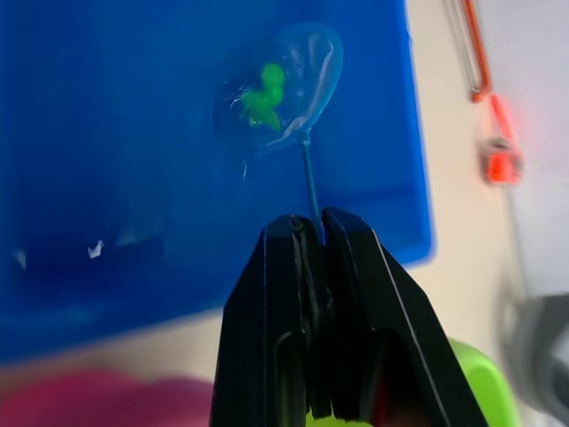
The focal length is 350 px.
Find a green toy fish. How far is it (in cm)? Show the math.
Pixel: (260, 102)
Edge pixels: (259, 125), (265, 64)
Size in the image = sqrt((265 - 259)**2 + (125 - 64)**2) = 61 px
Real size ~ 3.1 cm
Distance = focal length * real size / size in the image = 350 * 3.1 / 61 = 17.8 cm
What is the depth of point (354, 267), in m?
0.065
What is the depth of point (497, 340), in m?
0.481
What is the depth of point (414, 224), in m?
0.206
